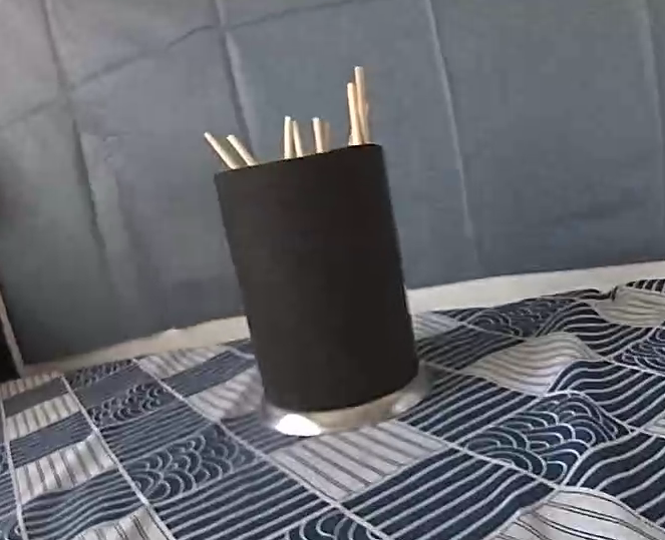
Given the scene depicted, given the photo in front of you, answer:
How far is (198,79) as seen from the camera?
24.53 inches

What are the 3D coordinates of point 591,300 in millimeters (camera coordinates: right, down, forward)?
(222, 19, 500)

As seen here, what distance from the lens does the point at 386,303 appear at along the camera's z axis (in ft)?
1.225

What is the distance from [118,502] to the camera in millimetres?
322

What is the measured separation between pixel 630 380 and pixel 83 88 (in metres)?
0.622

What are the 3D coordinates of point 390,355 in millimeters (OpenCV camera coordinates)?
(36, 52, 377)

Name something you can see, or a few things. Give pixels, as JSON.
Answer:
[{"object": "handles", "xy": [297, 139]}]

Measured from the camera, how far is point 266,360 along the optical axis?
38.7 cm

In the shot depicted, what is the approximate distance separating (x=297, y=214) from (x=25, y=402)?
1.323ft

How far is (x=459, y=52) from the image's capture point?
1.882ft

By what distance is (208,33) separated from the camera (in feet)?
2.005

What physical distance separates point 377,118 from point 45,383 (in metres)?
0.443

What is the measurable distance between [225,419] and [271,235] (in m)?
0.140

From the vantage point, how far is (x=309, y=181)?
34.5 cm

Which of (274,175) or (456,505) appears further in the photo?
(274,175)

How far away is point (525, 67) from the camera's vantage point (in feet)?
1.854

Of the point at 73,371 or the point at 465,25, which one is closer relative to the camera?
the point at 465,25

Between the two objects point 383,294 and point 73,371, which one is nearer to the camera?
point 383,294
